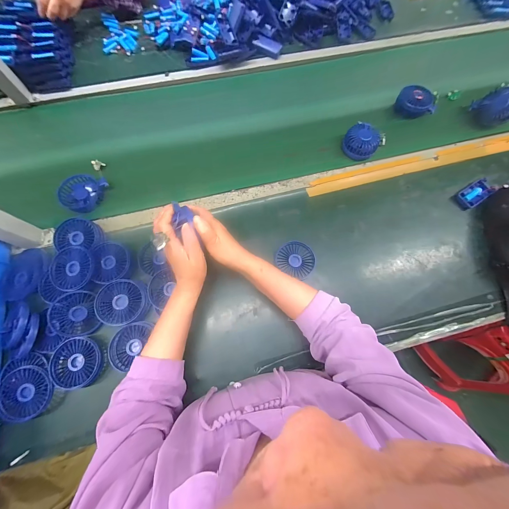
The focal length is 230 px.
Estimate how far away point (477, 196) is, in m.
0.552
